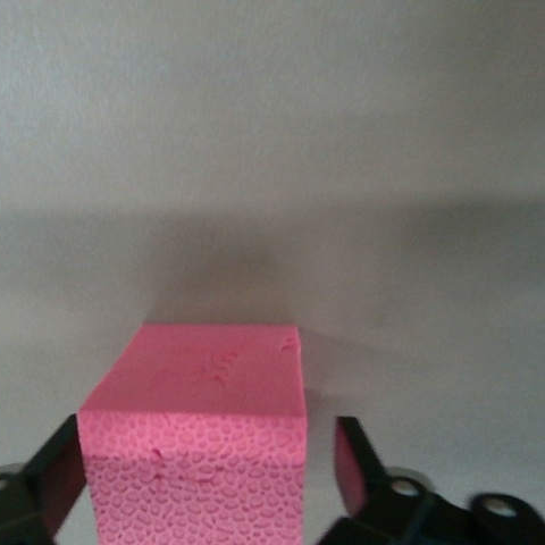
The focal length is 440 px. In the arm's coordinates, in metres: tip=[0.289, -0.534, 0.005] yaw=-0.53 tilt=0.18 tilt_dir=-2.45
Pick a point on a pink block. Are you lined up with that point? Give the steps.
Pink block: at (193, 422)
Where the gripper would land: (213, 443)
Offset right in the picture ≈ 0.002 m
Offset up in the picture ≈ 0.038 m
Picture right, in the arm's axes = (cos(yaw), sin(yaw)) = (cos(-0.53), sin(-0.53)) = (0.863, -0.506)
Picture up, in the arm's axes = (-sin(yaw), cos(yaw)) = (0.506, 0.863)
Move = offset right · picture right + offset up · picture up = 0.002 · (0.863, -0.506) + 0.038 · (0.506, 0.863) = (0.021, 0.032) m
Target = tip + move = (0.289, -0.534) + (0.021, 0.032) = (0.310, -0.502) m
Length of the move = √(0.021² + 0.032²) = 0.038 m
Lined up (within 0.02 m)? 0.038 ≥ 0.02, so no
